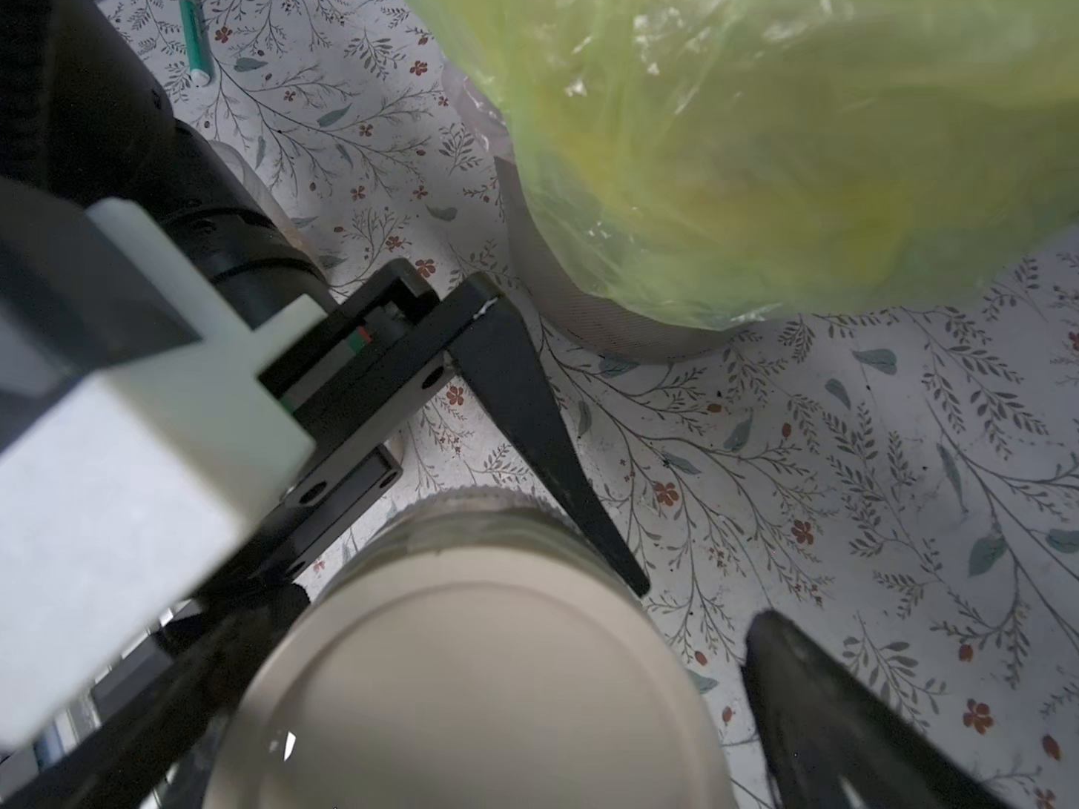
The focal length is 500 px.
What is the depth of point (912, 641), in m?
0.310
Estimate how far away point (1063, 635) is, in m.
0.307
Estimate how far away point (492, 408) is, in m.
0.126
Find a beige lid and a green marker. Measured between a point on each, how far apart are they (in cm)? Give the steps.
Beige lid: pixel (575, 727), depth ≈ 8.1 cm
Green marker: pixel (200, 59), depth ≈ 48.4 cm
Gap across the image ≈ 45.0 cm
Depth gap = 48.4 - 8.1 = 40.3 cm
Straight-line distance = sqrt(gap across the image^2 + depth gap^2) = sqrt(45.0^2 + 40.3^2) = 60.4 cm
